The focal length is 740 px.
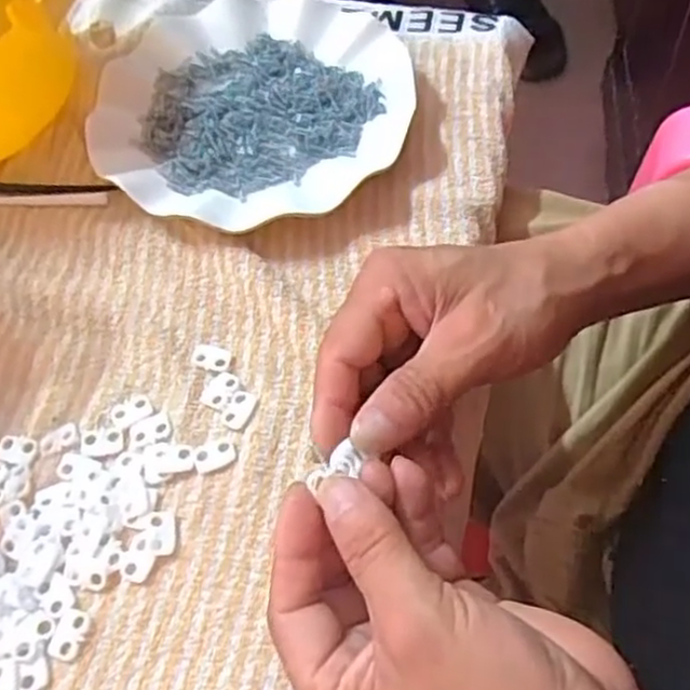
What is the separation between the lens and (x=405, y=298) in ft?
0.959

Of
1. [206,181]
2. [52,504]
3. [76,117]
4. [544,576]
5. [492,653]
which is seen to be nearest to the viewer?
[492,653]

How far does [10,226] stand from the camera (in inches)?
16.48

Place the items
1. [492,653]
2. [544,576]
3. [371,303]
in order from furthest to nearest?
[544,576]
[371,303]
[492,653]

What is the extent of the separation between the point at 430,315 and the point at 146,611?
16.8 cm

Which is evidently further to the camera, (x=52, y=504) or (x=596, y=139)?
(x=596, y=139)

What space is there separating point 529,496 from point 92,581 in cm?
23.3

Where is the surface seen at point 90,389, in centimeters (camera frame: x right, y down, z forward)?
(-12.5, 2.1, 37.0)

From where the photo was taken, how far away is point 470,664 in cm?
21.8

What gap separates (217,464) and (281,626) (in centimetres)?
9.8

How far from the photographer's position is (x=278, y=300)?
37.4 cm

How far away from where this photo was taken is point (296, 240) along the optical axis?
387 mm

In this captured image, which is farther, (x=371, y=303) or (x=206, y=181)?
(x=206, y=181)

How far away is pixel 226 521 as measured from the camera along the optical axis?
1.080 ft

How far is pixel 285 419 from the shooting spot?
35.0cm

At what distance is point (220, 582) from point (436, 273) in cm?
15.7

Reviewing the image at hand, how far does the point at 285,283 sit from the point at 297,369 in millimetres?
49

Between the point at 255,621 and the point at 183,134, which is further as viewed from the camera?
the point at 183,134

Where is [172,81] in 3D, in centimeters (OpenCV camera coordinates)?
(-10.7, -16.4, 45.2)

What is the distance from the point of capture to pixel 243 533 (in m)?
0.326

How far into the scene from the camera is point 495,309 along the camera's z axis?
0.926 feet

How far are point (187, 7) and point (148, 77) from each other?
0.085 metres

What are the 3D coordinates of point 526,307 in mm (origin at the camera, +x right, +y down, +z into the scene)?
(70, -15, 283)
